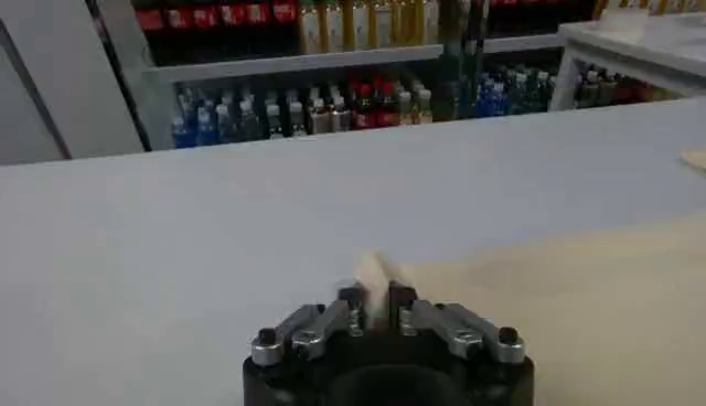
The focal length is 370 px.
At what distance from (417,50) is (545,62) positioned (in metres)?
0.56

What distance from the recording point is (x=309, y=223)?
0.30 m

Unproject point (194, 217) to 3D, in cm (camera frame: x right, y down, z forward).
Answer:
(-13.7, 0.9, 31.2)

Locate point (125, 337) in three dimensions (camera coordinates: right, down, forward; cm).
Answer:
(-13.6, 7.7, 21.5)

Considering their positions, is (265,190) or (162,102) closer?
(265,190)

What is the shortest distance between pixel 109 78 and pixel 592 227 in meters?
1.85

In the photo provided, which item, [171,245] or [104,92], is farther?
[104,92]

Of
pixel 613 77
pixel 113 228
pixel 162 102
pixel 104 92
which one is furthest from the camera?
pixel 104 92

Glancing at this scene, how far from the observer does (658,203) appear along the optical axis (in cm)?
30.4

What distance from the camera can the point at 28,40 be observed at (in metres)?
1.42

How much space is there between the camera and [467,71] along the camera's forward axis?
1091 millimetres

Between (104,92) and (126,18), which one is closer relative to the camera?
(126,18)

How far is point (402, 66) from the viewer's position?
132.9 cm

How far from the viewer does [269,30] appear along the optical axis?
1.04m

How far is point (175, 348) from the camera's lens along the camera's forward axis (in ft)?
0.68

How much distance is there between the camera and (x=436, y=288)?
0.777ft

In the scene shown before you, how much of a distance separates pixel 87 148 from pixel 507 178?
6.354ft

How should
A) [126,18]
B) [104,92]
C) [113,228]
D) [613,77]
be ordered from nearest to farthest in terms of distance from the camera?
1. [113,228]
2. [126,18]
3. [613,77]
4. [104,92]

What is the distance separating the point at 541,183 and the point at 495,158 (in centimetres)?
5.6

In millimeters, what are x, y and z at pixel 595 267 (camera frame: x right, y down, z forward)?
(164, 41, 246)

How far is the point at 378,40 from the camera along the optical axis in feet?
3.59

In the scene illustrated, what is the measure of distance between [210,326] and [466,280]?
0.539 ft

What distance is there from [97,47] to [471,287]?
1.81m
